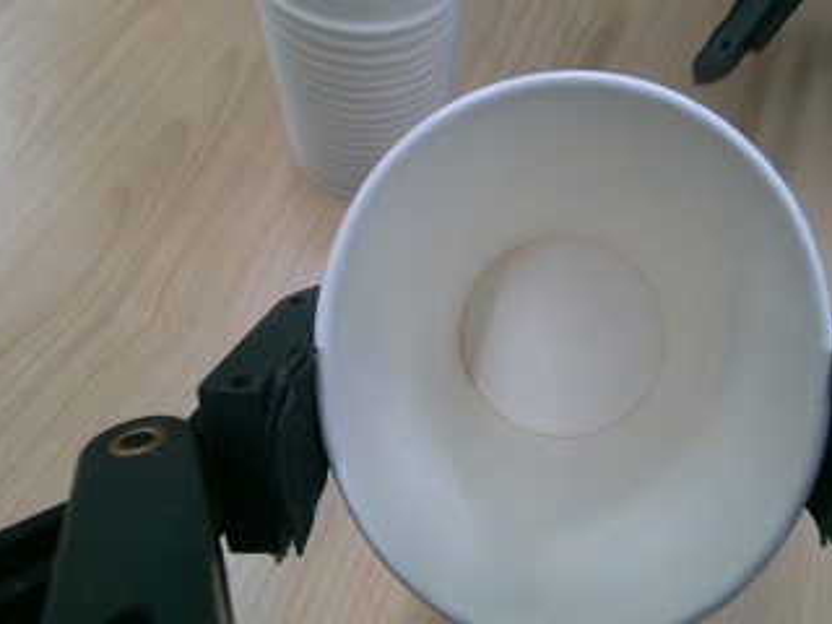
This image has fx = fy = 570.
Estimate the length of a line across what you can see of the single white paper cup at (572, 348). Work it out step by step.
Physical size ≈ 7.3 cm
Edge pixels: (321, 348), (830, 348)
Size in the image = 830 - 321 = 509 px
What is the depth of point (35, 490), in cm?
19.7
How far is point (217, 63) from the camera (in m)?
0.28
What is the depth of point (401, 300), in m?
0.10
